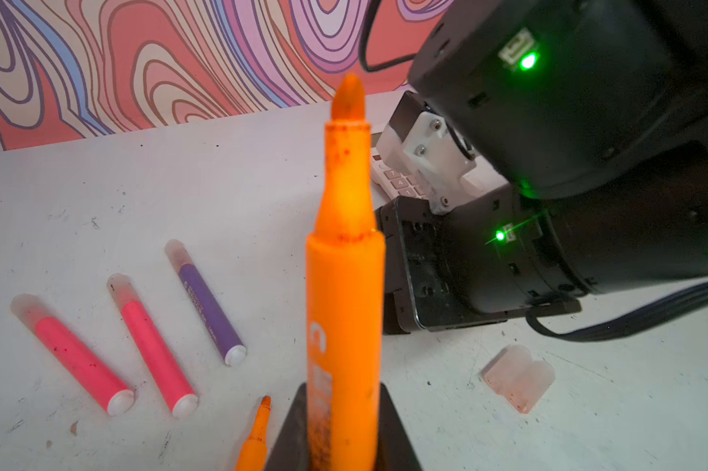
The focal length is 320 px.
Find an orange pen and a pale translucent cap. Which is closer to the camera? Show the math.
Orange pen: pixel (344, 241), depth: about 5.8 cm
Pale translucent cap: pixel (177, 254), depth: about 29.4 cm
Compare the depths: 5.8 < 29.4
Closer to the camera: orange pen
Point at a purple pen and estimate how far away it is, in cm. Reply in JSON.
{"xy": [228, 342], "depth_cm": 22.7}
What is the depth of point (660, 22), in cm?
8.0
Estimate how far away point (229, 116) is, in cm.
53.9
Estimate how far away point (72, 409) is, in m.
0.20
